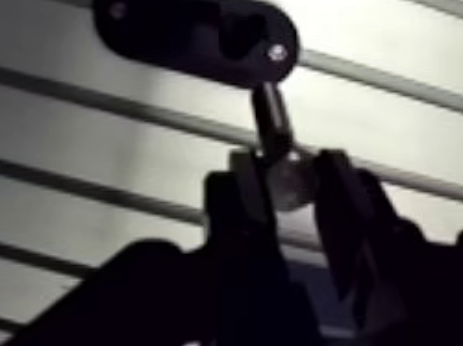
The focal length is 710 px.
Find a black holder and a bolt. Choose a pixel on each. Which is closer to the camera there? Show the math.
Black holder: at (197, 28), depth ≈ 34.5 cm
Bolt: at (271, 134), depth ≈ 19.2 cm
Comparison: 19.2 < 34.5
Answer: bolt
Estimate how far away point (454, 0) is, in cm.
35.9
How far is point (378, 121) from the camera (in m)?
0.371
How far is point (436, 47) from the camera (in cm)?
36.1
